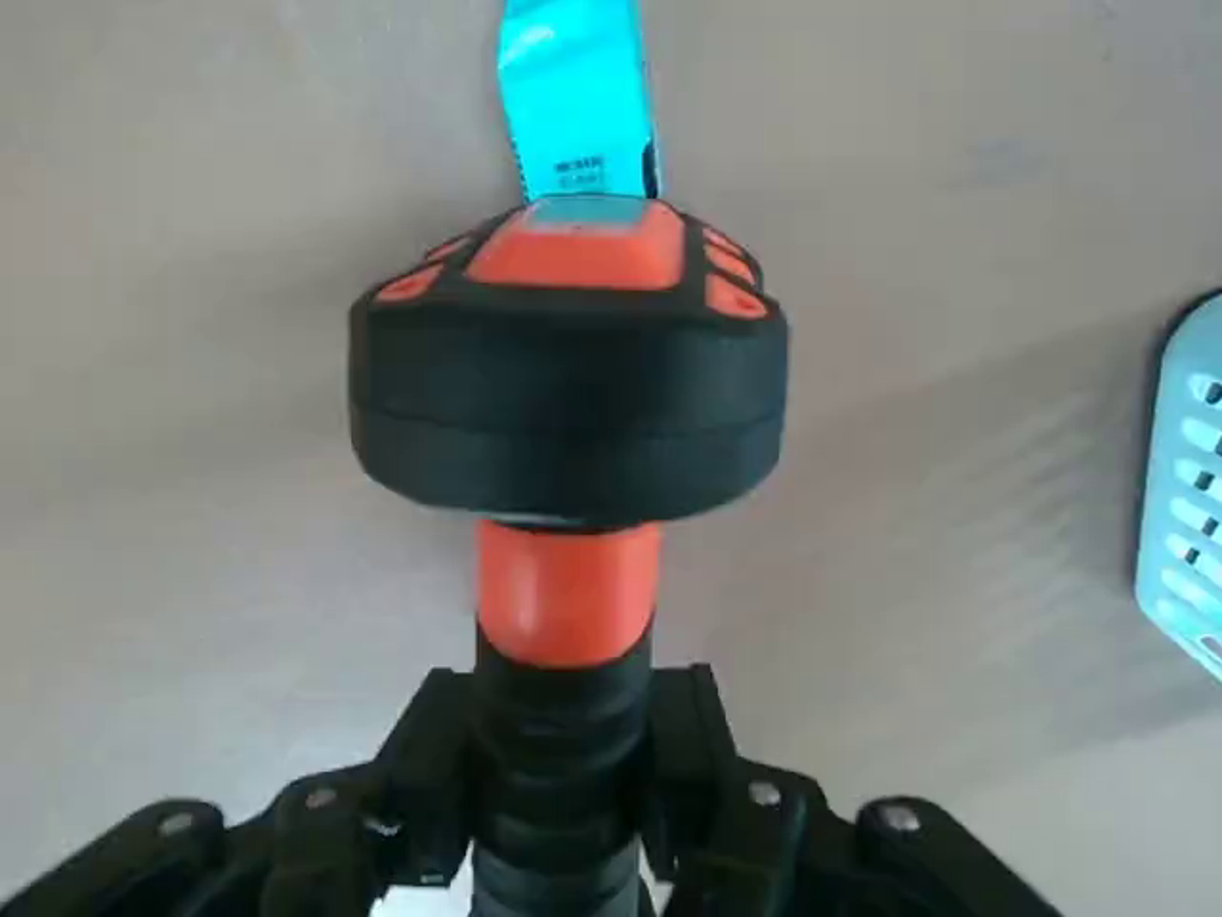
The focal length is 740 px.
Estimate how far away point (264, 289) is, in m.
0.23
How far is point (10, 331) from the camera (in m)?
0.21
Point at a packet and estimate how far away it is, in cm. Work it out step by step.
Pixel: (575, 98)
Opposite edges: (502, 108), (646, 90)
Apparent span = √((646 − 502)² + (108 − 90)²) = 145 px
Real span ≈ 3.6 cm
Distance = focal length × real span ÷ apparent span = 740 × 3.6 ÷ 145 = 18.4 cm
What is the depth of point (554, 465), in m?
0.08
